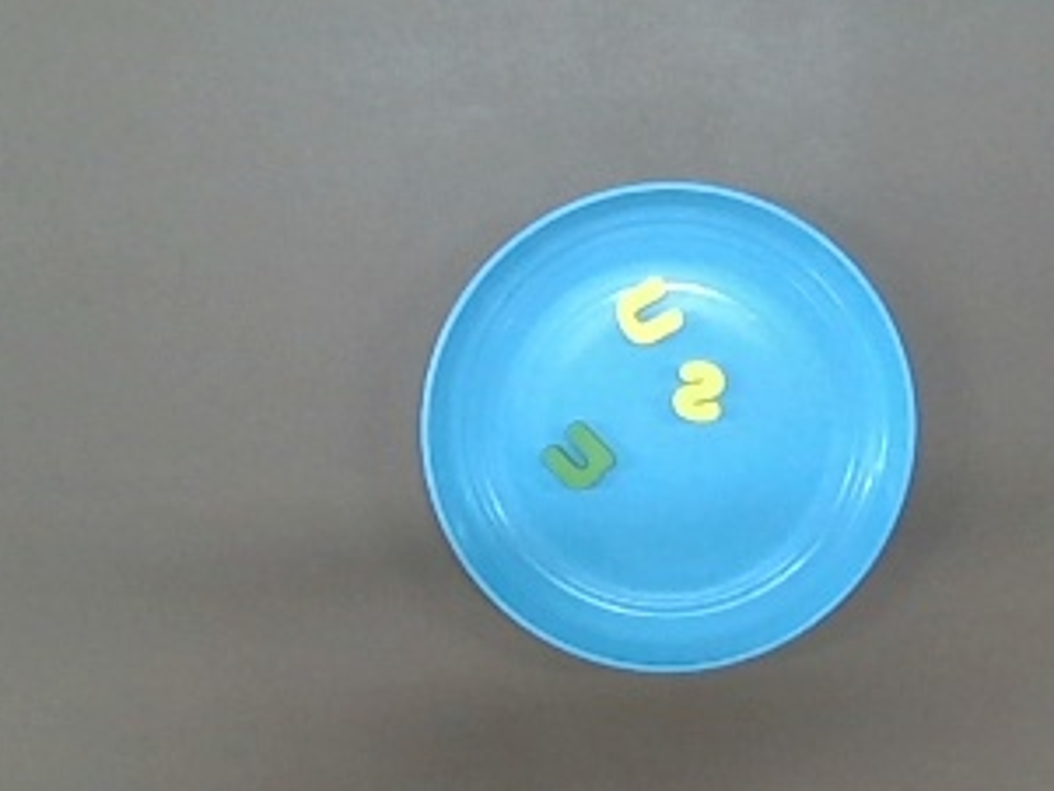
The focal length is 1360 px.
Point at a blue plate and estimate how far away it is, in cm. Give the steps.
Position in the image: (667, 411)
Endpoints: (496, 601), (843, 254)
Size in the image = √((843 − 496)² + (601 − 254)²) = 491 px
Real size ≈ 19.6 cm
Depth = focal length × real size ÷ size in the image = 1360 × 19.6 ÷ 491 = 54.3 cm
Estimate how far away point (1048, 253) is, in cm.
55.1
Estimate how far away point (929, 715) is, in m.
0.59
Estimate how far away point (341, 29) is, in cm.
53.6
